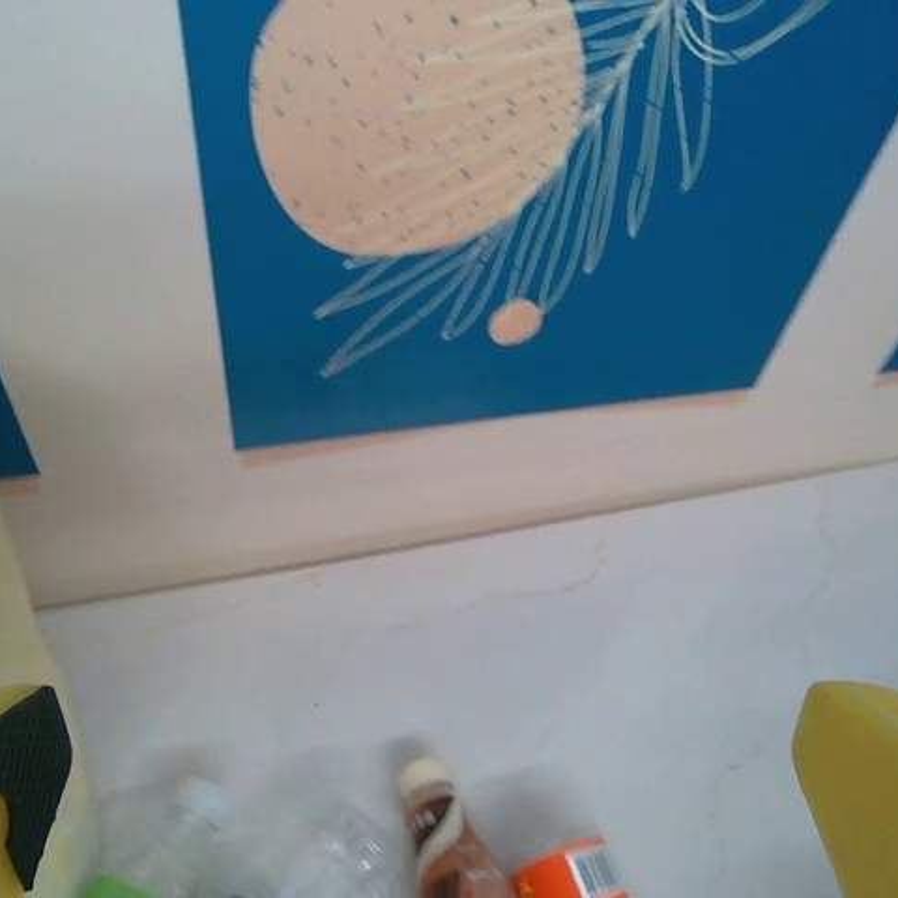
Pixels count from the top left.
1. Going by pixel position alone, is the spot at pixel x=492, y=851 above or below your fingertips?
below
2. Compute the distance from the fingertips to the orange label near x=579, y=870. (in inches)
15in
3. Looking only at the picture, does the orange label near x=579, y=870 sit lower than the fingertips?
yes
